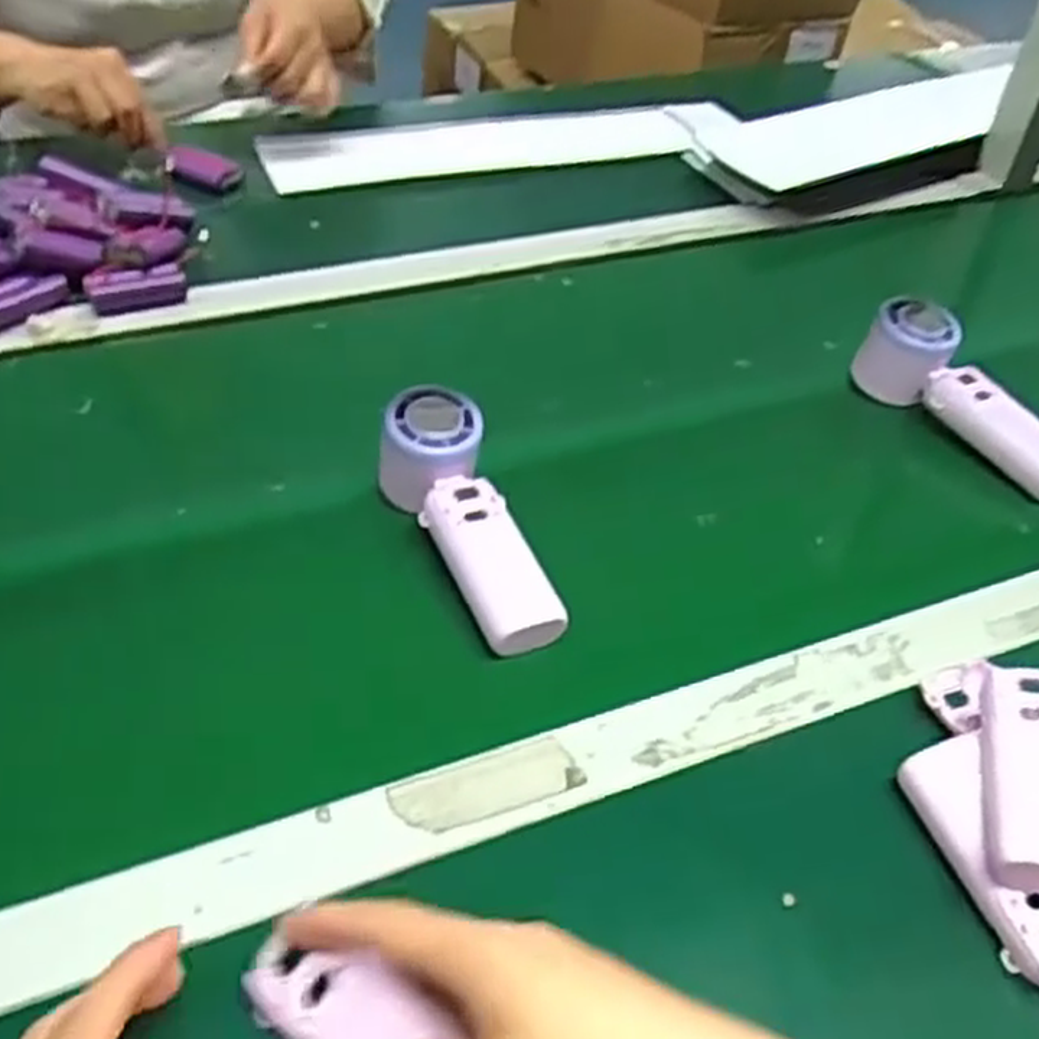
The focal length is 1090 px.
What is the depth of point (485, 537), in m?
0.58
